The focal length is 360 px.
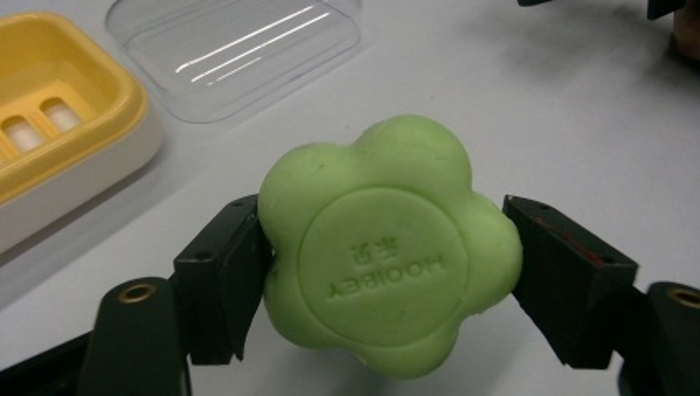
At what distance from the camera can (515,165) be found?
227 mm

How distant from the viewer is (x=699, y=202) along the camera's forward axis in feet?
0.713

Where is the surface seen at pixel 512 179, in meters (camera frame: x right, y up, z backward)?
(0.101, 0.012, -0.222)

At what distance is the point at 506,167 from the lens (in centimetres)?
22.7

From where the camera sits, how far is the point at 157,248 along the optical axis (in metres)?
0.187

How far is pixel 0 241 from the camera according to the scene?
167 mm

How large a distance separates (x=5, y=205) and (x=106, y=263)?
0.050m

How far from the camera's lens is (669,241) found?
0.202 meters

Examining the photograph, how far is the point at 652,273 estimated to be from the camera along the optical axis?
19.2cm

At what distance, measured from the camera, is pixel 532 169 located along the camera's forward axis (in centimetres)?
22.7

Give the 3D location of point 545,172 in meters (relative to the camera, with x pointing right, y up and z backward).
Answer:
(0.123, 0.016, -0.225)

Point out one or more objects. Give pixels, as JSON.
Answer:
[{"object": "green flower-shaped soap", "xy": [388, 248]}]
